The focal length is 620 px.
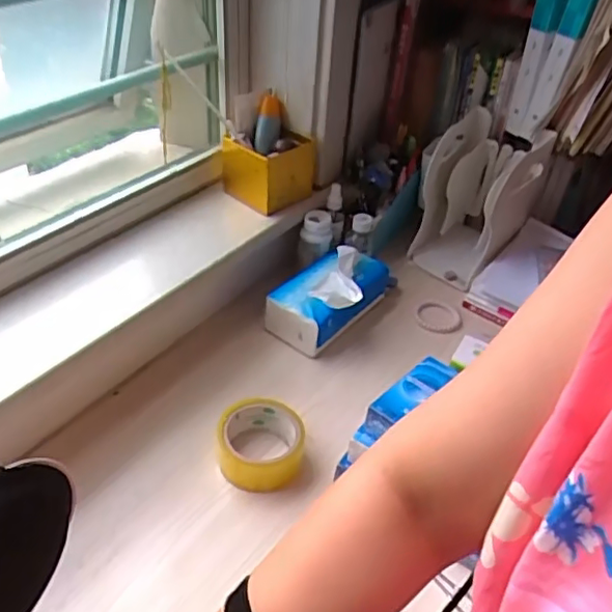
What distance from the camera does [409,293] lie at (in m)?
1.01

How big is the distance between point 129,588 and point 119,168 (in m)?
0.80

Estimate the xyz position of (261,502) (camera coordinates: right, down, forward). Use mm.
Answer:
(-48, 214, 679)

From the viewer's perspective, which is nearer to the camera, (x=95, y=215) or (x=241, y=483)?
(x=241, y=483)

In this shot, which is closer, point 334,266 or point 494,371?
point 494,371

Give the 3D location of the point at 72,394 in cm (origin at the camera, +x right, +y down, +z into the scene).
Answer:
(-27.2, 10.3, 72.6)

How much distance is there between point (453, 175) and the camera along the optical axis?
3.423ft

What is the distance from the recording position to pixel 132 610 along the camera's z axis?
0.58 metres

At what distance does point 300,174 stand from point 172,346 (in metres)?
0.33

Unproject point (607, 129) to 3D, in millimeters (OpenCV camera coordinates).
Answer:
(453, -266, 939)

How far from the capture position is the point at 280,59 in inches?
36.67

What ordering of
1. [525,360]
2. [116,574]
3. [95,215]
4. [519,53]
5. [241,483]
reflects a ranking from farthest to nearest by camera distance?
[519,53] → [95,215] → [241,483] → [116,574] → [525,360]

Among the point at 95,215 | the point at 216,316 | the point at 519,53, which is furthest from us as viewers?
the point at 519,53

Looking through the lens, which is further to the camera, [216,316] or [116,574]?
[216,316]

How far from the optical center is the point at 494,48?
101.4cm

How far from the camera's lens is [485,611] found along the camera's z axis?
333 millimetres

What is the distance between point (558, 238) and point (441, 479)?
2.675ft

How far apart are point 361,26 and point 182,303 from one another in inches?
18.93

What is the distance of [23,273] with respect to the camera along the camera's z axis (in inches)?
29.53

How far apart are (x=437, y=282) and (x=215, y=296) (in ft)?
1.23

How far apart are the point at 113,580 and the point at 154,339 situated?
0.30 meters

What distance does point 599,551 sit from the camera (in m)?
0.26

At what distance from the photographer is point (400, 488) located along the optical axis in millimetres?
362
